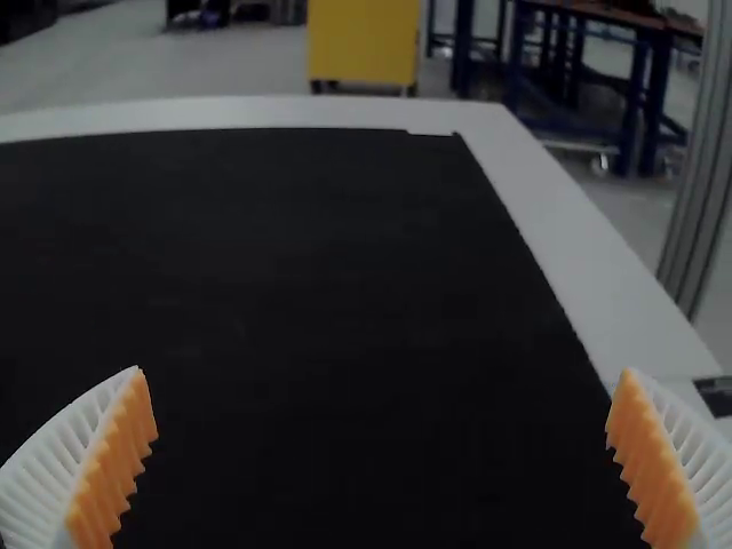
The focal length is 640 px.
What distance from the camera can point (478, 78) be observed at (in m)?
4.447

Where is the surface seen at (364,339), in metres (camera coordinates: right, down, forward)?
(-0.007, 0.036, 0.451)

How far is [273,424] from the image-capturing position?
1.210ft

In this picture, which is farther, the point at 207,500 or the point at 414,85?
the point at 414,85

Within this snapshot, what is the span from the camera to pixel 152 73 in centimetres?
441.4

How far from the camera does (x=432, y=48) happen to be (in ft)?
17.610

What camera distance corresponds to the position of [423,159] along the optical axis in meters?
0.788

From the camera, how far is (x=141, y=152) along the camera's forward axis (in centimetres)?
77.8

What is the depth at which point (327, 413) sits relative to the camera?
38.1cm

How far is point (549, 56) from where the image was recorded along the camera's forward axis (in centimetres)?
436.6

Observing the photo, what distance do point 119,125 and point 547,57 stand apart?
13.450ft

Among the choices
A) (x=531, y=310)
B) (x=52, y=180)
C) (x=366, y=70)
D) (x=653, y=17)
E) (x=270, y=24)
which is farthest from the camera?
(x=270, y=24)

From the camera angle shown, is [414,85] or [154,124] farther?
[414,85]

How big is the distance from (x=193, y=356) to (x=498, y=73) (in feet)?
14.772

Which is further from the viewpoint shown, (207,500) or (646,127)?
(646,127)

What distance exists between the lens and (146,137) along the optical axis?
83.8cm

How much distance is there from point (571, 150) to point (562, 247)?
9.766ft

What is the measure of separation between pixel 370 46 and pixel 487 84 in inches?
44.21

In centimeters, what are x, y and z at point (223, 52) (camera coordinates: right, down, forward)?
(-132.8, -208.2, 505.9)

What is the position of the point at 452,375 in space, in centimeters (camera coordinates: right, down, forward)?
(5.2, 5.9, 42.0)

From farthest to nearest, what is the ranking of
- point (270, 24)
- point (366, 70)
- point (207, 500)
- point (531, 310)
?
point (270, 24) → point (366, 70) → point (531, 310) → point (207, 500)

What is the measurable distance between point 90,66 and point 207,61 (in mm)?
1168

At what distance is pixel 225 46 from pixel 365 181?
520.6 cm
